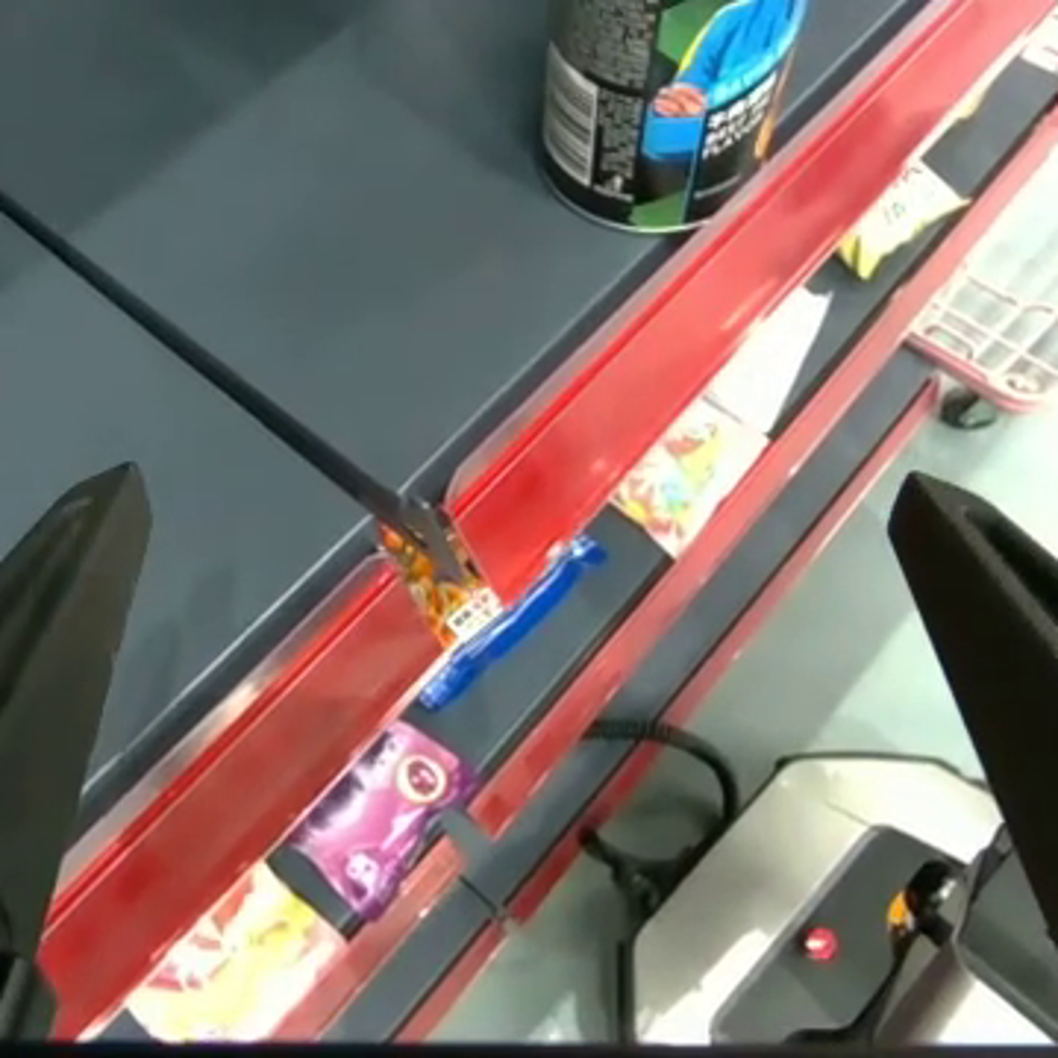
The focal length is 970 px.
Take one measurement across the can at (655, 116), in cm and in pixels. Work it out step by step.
Physical span ~ 6.1 cm
Edge pixels: (545, 116), (774, 116)
Apparent span = 774 - 545 = 229 px
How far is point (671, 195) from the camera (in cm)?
26.5
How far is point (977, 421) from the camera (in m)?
1.265
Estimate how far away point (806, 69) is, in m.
0.297
